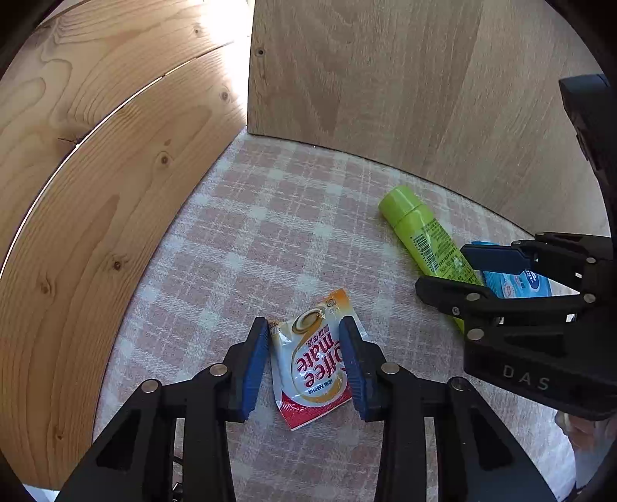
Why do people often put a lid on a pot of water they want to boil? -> A lid keeps the heat in, so the water boils faster.
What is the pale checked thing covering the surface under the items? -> A checked cloth
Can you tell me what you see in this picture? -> Black gripper fingers are around a small red and white Coffee-mate packet on a pale checked cloth, with a green tube, a blue packet and another black gripper to the right and wooden panels behind.
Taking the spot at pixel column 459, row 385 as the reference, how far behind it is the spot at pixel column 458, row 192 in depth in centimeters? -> 11.7 cm.
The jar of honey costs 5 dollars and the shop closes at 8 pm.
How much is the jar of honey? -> The jar of honey costs 5 dollars.
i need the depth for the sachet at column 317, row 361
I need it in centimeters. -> 11.2 cm.
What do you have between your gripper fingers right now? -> A small Coffee-mate packet is between my gripper fingers.
